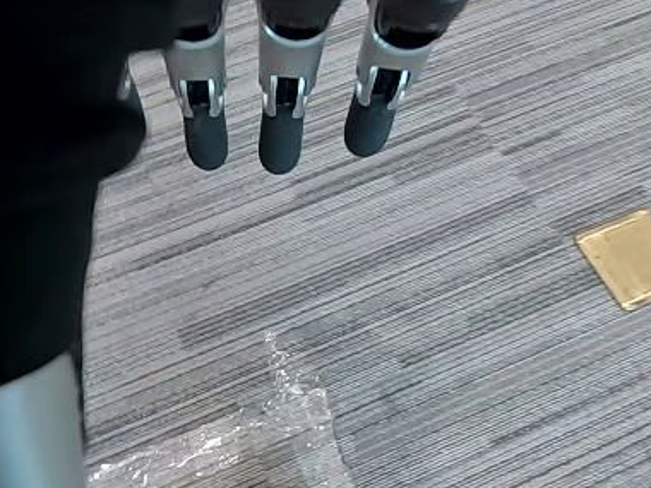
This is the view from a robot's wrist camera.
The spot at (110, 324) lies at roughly 68.8 centimetres from the camera.
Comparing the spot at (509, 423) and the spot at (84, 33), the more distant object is the spot at (509, 423).
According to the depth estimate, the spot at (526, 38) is 96.0 centimetres from the camera.
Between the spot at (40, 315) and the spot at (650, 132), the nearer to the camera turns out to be the spot at (40, 315).
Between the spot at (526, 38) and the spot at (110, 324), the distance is 82.2 centimetres.
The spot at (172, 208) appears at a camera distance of 77.3 centimetres.
